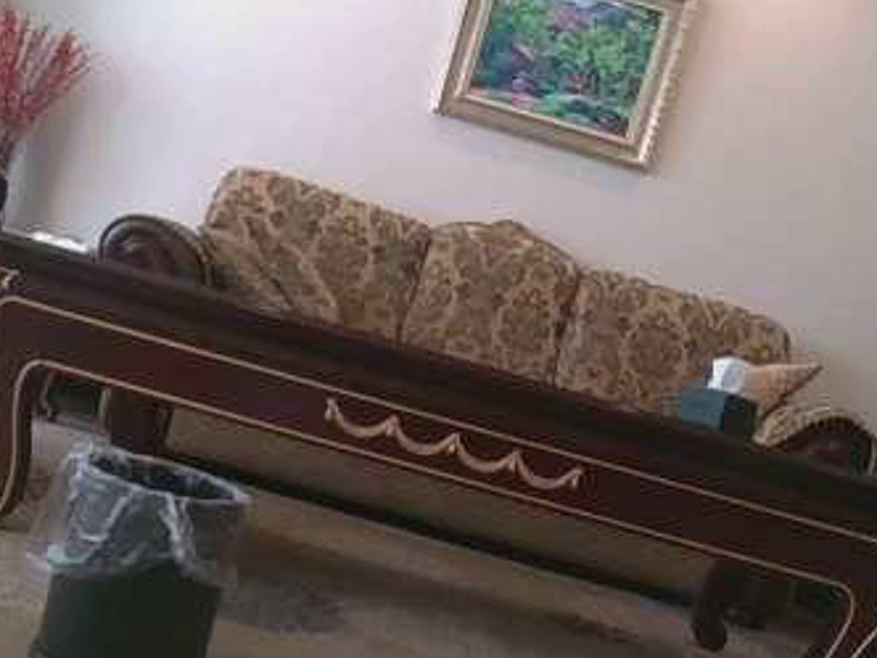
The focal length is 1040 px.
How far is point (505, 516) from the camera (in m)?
2.883
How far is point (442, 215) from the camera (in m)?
3.747
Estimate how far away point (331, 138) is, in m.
3.725
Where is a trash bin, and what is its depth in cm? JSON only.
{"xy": [138, 535], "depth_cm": 121.7}
